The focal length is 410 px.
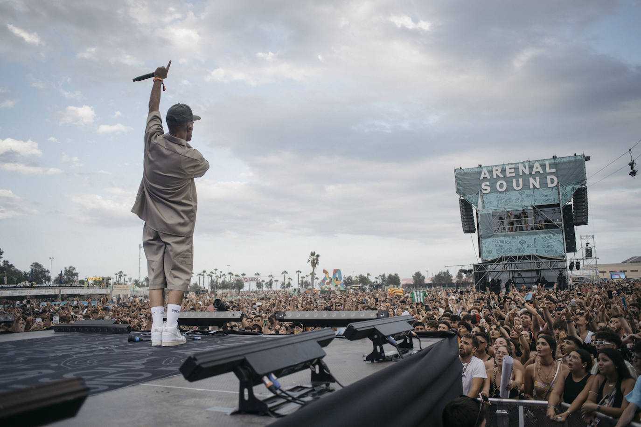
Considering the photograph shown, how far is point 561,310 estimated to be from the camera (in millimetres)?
9070

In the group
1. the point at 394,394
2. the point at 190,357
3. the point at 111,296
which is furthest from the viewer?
the point at 111,296

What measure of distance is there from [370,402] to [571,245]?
39.4 meters

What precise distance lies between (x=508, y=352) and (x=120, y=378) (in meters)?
4.53

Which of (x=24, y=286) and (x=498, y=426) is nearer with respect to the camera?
(x=498, y=426)

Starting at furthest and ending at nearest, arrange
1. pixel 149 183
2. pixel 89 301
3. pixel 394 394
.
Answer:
pixel 89 301 → pixel 149 183 → pixel 394 394

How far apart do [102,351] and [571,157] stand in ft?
109

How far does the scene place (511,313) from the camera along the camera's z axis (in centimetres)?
916

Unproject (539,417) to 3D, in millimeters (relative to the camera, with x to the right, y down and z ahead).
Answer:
(2235, 2087, 4176)

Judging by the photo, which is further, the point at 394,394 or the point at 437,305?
the point at 437,305

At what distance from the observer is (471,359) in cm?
462

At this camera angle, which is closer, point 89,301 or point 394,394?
point 394,394

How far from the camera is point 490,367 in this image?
5133 mm

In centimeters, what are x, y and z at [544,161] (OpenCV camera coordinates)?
(1659, -386, 3034)

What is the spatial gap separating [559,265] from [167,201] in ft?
102

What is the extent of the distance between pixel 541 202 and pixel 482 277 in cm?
700

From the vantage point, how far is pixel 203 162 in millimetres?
3941

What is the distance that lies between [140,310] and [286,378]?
49.4 feet

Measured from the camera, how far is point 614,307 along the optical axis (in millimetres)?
8031

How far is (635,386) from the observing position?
3.57 metres

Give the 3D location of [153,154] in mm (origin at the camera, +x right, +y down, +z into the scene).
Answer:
(-1521, -542, 3732)

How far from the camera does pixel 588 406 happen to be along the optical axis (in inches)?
155

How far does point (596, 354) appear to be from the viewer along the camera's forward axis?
5.27 m
